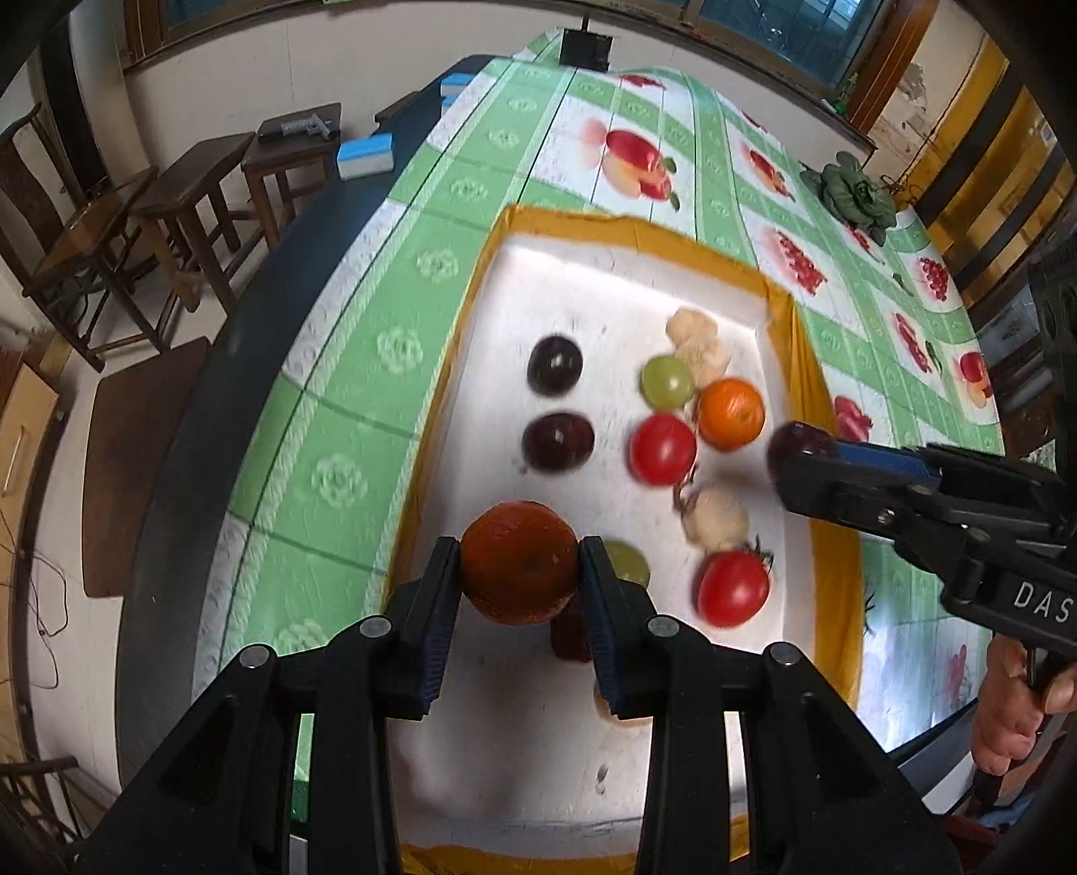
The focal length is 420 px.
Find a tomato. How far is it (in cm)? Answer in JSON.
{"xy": [662, 449], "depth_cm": 16.4}
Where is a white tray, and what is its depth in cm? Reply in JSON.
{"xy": [606, 283], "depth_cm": 22.8}
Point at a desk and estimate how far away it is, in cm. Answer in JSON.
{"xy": [351, 431], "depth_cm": 16.2}
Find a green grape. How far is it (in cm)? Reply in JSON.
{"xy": [667, 382], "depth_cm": 18.5}
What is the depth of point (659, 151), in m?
0.29
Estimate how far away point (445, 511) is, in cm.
16.1
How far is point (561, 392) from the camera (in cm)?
18.3
